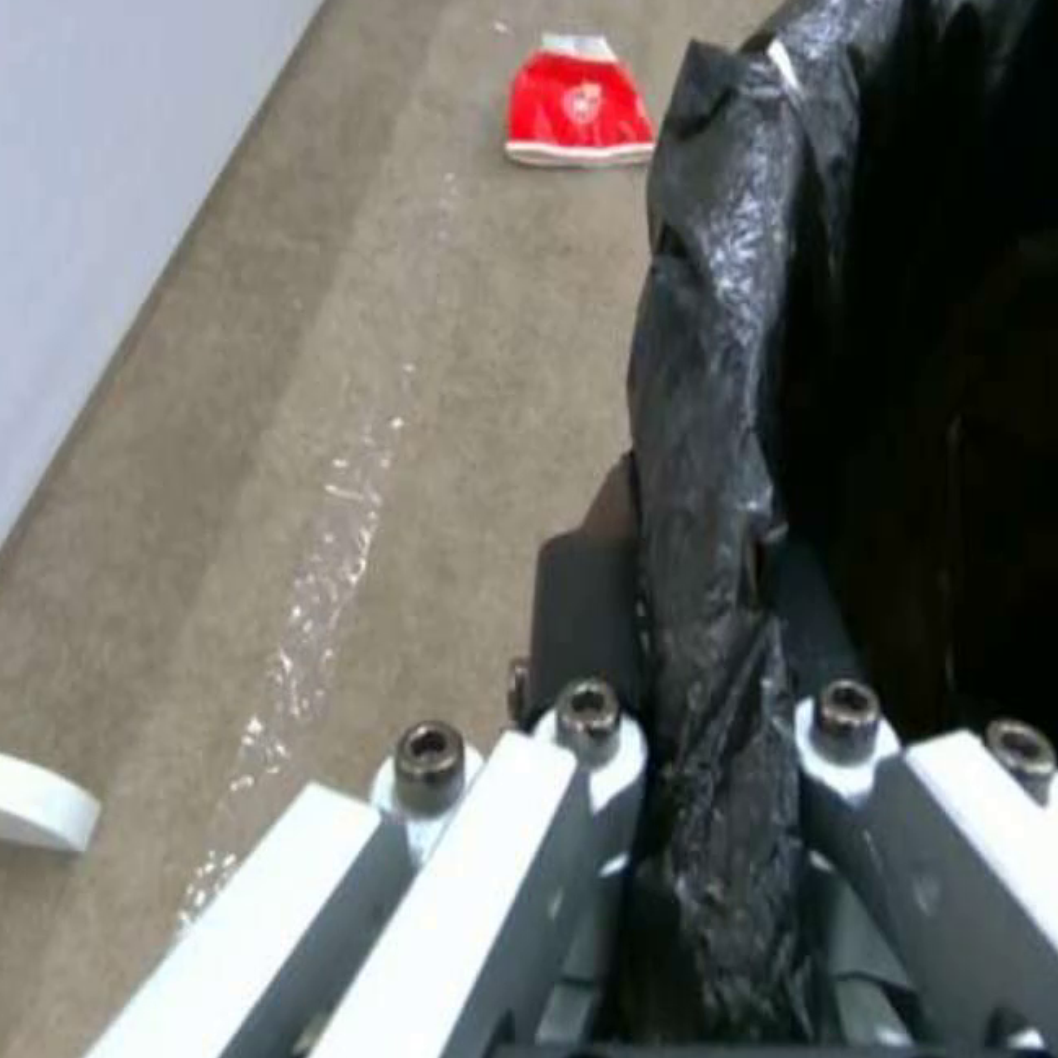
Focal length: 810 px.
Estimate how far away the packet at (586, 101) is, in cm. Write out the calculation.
Real span ≈ 15.0 cm
Edge pixels: (507, 101), (643, 101)
Span in pixels = 643 - 507 = 136 px
Distance = focal length × real span / span in pixels = 810 × 15.0 / 136 = 89.3 cm
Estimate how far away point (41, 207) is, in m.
0.574
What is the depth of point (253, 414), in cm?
68.1
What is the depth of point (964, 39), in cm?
13.8
